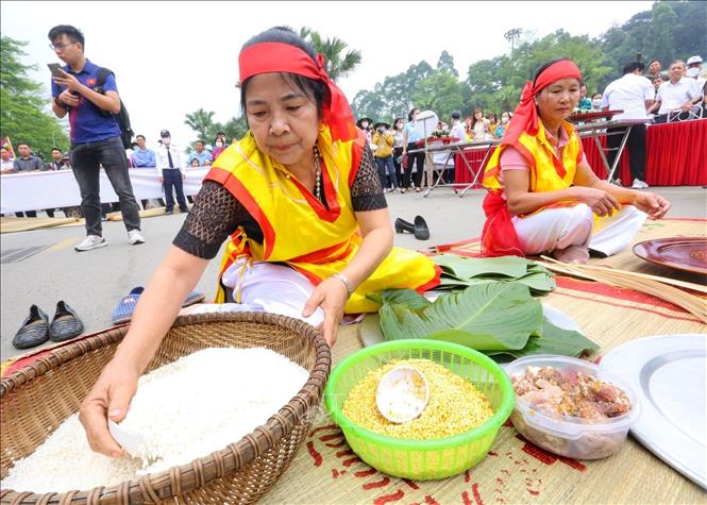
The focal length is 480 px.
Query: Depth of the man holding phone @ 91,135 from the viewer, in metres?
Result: Its depth is about 3.550 m.
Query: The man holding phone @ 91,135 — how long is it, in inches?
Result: Probably 66.9 in.
